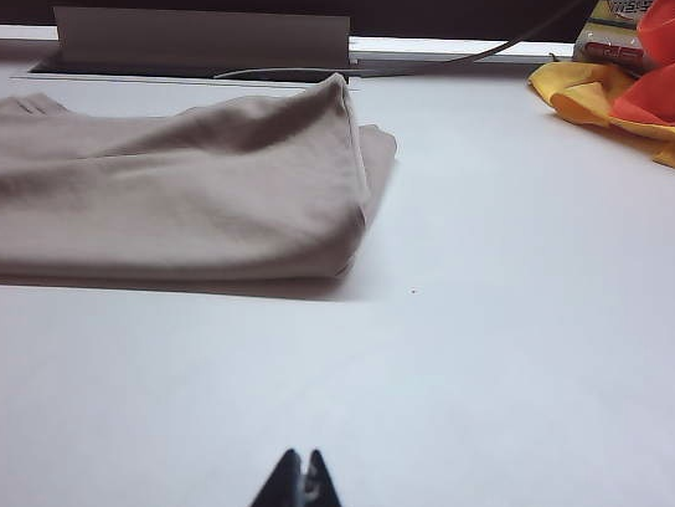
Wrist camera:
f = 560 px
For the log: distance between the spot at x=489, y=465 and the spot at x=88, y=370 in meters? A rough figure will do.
0.20
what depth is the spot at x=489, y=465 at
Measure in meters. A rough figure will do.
0.25
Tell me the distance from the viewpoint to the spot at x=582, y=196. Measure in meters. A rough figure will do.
0.45
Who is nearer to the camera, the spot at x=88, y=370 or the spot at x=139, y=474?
spot at x=139, y=474
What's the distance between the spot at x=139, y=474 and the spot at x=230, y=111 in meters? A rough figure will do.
0.30
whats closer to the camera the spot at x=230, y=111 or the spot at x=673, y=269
spot at x=673, y=269
